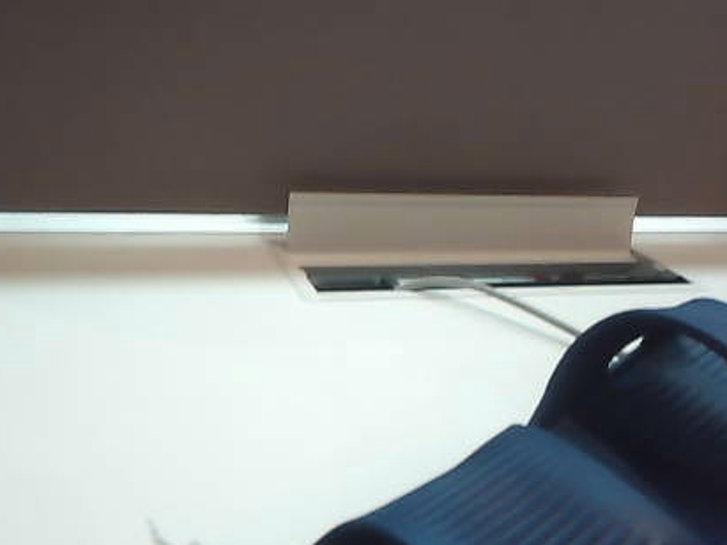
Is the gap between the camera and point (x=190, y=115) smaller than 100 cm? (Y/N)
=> Y.
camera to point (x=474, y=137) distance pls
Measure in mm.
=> Estimated at 776 mm.
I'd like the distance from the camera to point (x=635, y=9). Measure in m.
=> It's roughly 0.776 m from the lens.
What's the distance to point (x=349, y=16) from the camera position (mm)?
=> Roughly 681 mm.
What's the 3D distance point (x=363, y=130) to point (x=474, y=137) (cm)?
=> Estimated: 11.5 cm.
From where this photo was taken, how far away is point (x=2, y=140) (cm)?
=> Maybe 62.4 cm.
